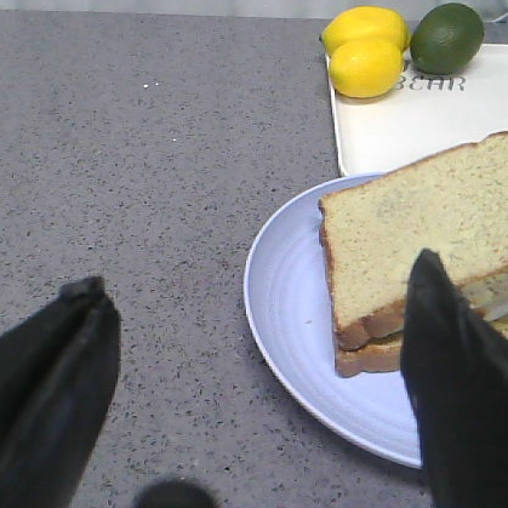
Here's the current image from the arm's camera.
(1) Is the lime narrow enough to fit between fingers that open to 5 in?
Solution: Yes
(2) With the plate at (297, 291) as the goal, is the required motion of the bread to the left or to the right in the image?
Solution: Left
(3) Does the plate at (297, 291) appear to the left or to the right of the lime in the frame?
Solution: Left
(4) If the robot picked up the plate at (297, 291) and carried it over to the lime, would it move up or down in the image?
Solution: Up
(5) Tell me whether the bread needs to go down or up in the image to reach the lime.
Solution: Up
(6) Would a robot that picked up the lime and carried it to the bread need to move it farther from the camera or closer to the camera?
Solution: Closer
(7) Okay, so there's the lime. Is the plate at (297, 291) farther from the camera than that, or closer?
Solution: Closer
